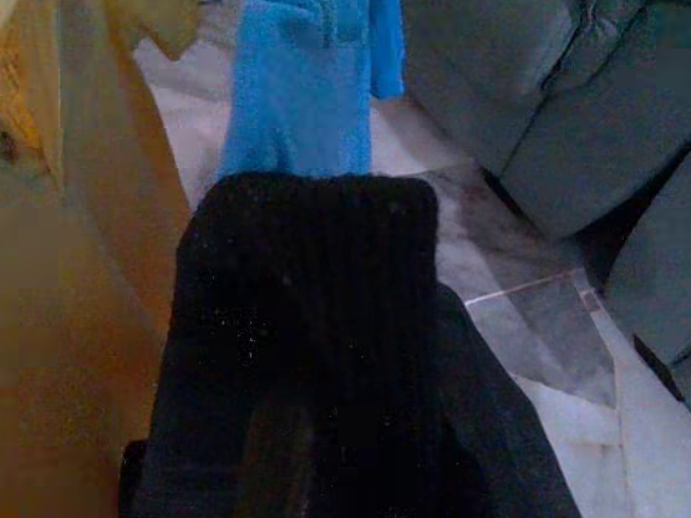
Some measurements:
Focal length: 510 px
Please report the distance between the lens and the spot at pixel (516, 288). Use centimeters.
88.8 cm, roughly.

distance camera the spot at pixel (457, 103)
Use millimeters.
Estimated at 981 mm.

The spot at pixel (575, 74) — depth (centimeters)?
About 74.6 cm from the camera.

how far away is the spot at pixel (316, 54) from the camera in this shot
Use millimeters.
Somewhere near 126 mm.

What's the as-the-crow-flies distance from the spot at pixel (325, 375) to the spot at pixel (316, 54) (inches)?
Around 3.6 in, point to point.

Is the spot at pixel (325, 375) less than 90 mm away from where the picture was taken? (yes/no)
yes

